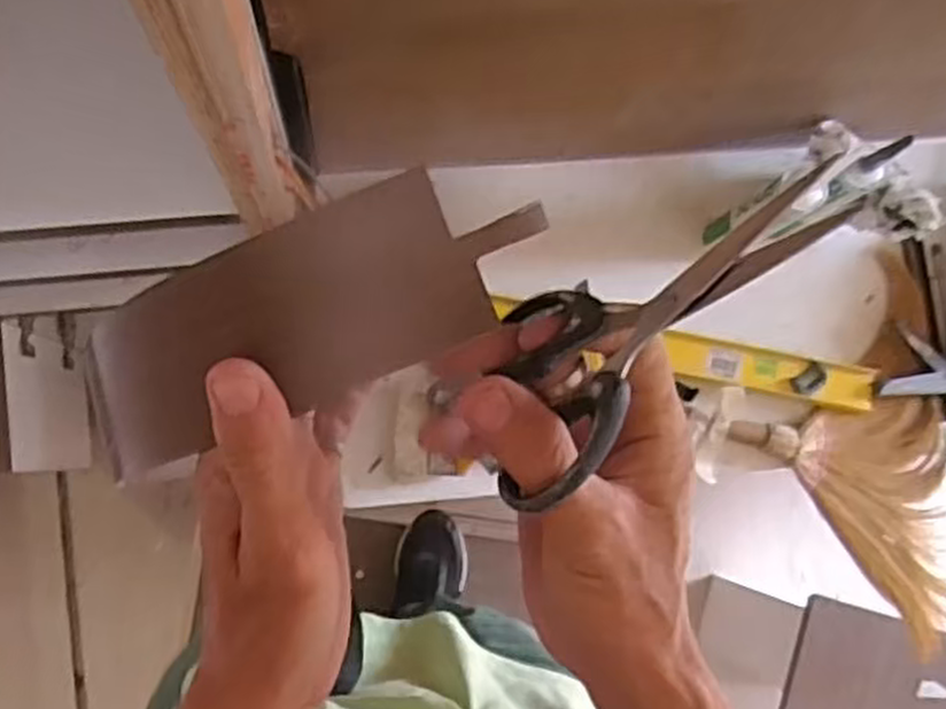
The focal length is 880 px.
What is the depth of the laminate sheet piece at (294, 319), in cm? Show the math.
Edge pixels: (97, 414), (544, 209)
Actual span ~ 15.9 cm
Span in pixels = sqrt((544 - 97)**2 + (414 - 209)**2) = 492 px
Distance = focal length * actual span / span in pixels = 880 * 15.9 / 492 = 28.4 cm
